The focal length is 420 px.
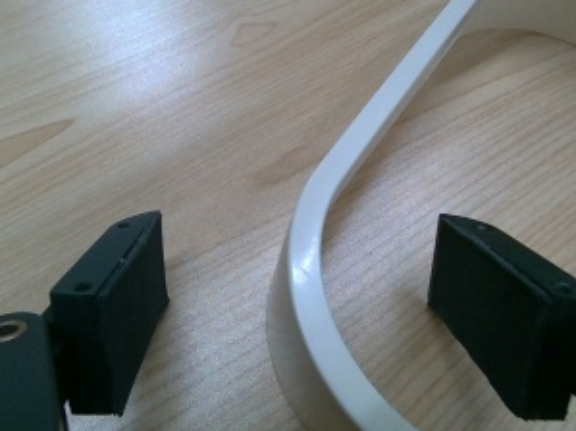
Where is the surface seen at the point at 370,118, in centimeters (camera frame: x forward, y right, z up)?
(9.8, 1.9, 2.2)

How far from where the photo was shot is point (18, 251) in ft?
0.35

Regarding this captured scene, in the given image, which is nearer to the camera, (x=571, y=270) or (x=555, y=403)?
(x=555, y=403)

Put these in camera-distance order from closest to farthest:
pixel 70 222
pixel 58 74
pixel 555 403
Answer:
pixel 555 403 → pixel 70 222 → pixel 58 74

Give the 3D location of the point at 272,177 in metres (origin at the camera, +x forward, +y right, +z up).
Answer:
(0.126, -0.005, 0.011)

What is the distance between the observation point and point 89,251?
74 millimetres

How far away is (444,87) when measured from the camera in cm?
15.0

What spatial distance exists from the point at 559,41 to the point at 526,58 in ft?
0.06

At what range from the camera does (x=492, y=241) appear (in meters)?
0.08

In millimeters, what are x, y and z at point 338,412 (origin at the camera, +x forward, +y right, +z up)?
(64, 8, -30)

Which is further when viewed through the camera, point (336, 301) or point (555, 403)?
point (336, 301)

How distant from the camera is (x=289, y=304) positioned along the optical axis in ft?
0.24

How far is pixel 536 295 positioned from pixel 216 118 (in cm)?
10.2

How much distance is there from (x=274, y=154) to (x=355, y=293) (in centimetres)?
4.9

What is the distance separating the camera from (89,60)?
145 mm

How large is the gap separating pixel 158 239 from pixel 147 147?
0.05 meters

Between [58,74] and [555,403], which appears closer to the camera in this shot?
[555,403]

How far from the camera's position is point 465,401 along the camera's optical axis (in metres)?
0.10

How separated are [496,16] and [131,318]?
0.571 ft

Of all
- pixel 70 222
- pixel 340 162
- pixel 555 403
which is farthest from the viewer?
pixel 70 222

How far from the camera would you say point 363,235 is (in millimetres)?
118

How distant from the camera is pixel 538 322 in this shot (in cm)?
6.6

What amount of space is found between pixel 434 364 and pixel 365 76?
3.89 inches
